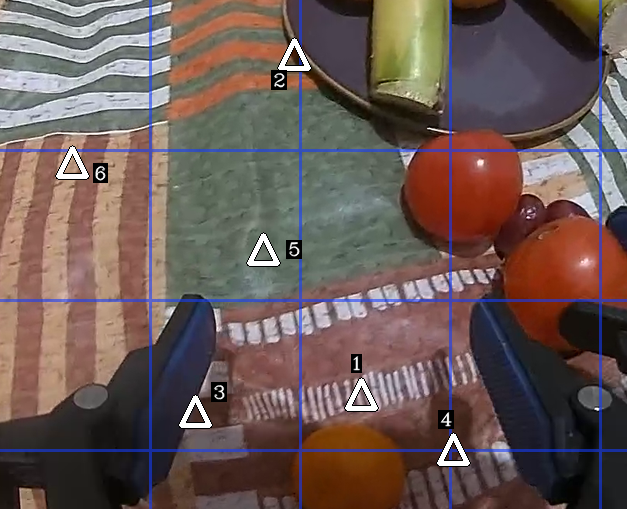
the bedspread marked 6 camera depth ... 204 millimetres
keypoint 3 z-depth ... 159 millimetres
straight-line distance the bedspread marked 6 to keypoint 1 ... 165 millimetres
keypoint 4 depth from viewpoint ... 152 millimetres
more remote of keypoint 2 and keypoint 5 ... keypoint 2
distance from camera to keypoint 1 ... 160 millimetres
